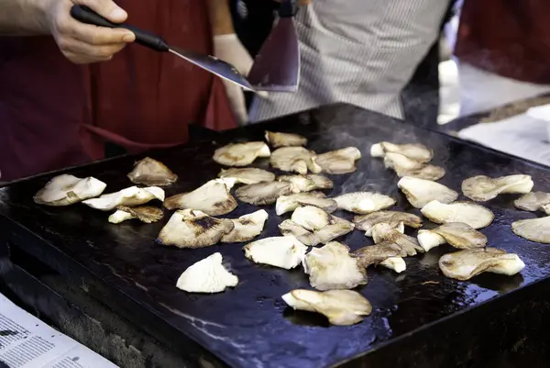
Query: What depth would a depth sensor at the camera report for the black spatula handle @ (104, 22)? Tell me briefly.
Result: 1.52 m from the camera.
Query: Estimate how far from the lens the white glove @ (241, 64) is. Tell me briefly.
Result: Somewhere near 1.96 m.
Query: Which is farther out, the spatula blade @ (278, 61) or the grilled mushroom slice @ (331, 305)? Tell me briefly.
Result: Farther: the spatula blade
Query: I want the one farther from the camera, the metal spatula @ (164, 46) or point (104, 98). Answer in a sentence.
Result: It's point (104, 98).
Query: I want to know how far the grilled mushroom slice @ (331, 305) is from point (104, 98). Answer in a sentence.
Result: They're about 0.66 m apart.
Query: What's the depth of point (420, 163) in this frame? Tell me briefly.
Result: Depth: 1.61 m.
